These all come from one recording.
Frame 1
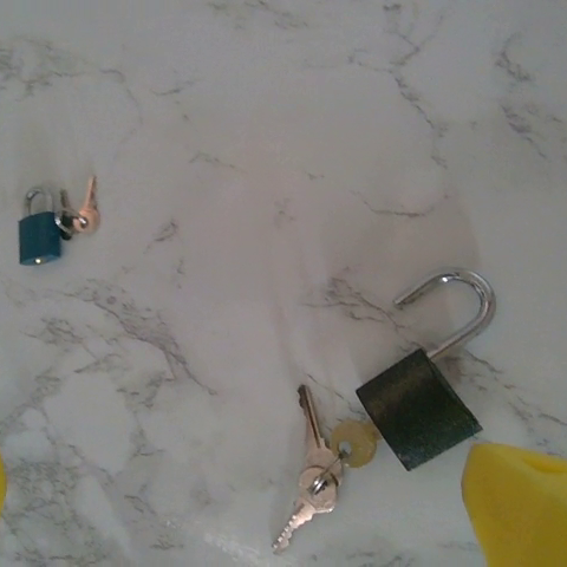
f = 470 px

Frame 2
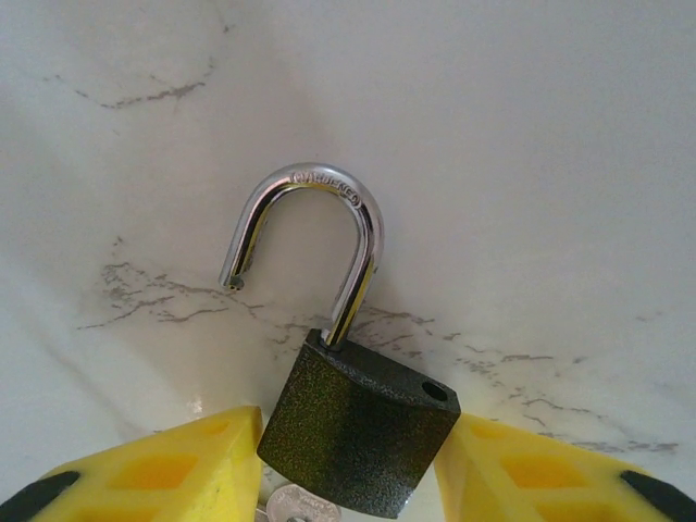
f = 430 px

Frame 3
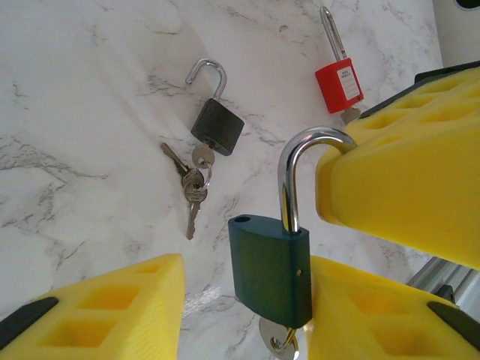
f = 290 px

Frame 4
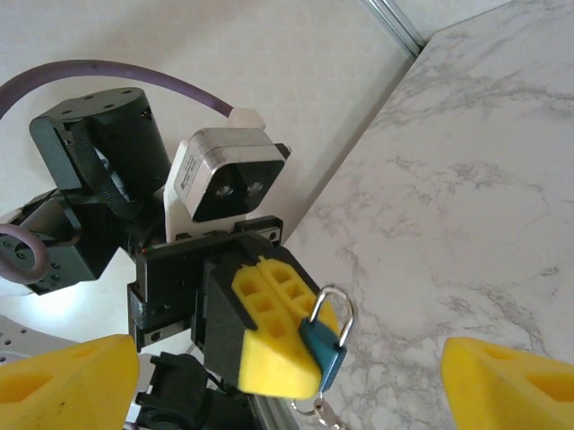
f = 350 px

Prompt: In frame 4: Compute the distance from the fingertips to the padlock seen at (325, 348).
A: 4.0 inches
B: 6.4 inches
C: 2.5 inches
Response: C

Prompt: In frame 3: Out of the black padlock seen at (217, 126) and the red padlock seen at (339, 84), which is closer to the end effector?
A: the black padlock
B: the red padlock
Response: A

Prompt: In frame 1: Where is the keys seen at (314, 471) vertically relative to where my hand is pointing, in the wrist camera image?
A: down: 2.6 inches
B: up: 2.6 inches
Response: A

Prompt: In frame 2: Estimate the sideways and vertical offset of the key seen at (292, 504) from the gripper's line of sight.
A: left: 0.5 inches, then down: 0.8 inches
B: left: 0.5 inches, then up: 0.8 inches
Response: A

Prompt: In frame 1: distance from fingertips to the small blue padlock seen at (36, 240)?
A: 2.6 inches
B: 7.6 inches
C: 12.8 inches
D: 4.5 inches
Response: B

